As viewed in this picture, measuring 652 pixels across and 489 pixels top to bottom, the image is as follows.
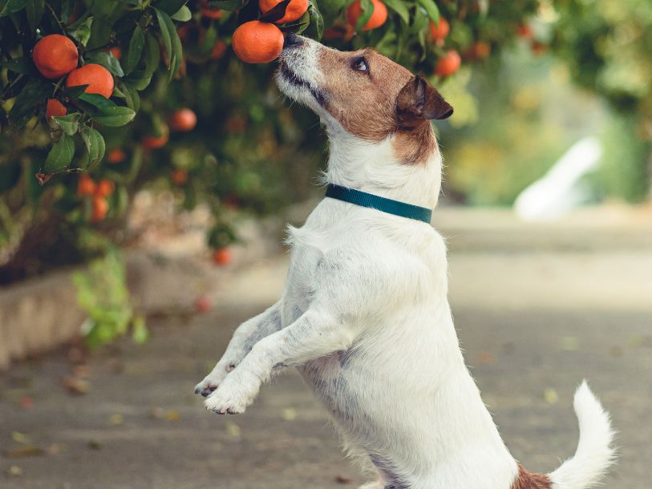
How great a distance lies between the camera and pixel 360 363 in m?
3.43

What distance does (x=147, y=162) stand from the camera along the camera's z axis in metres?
7.52

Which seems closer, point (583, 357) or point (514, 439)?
point (514, 439)

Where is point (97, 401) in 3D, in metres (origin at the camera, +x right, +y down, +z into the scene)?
(-1.29, 0.89, 6.69)

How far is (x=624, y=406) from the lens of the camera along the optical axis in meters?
6.51

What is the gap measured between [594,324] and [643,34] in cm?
1153

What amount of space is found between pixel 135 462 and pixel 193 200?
2327mm

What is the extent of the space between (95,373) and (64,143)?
4.54 meters

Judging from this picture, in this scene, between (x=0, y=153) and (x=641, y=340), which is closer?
(x=0, y=153)

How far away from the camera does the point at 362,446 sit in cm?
359

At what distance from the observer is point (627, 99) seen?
767 inches

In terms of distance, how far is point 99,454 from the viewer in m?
5.45

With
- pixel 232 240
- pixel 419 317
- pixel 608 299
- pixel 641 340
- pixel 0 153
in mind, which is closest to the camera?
pixel 419 317

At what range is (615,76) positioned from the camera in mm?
25017

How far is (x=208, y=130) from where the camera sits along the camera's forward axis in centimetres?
644

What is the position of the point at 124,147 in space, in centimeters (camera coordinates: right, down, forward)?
(-96, -46, 562)

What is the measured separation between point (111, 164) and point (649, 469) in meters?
2.81

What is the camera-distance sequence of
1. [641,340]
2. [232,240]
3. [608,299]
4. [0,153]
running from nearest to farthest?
[0,153], [232,240], [641,340], [608,299]

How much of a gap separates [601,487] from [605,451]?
1331mm

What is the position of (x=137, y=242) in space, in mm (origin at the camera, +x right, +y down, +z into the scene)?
(-1701, -18, 10682)

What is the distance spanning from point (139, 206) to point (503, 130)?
94.4 ft

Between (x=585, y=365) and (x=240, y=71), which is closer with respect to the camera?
(x=240, y=71)

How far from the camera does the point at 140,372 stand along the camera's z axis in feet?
24.9
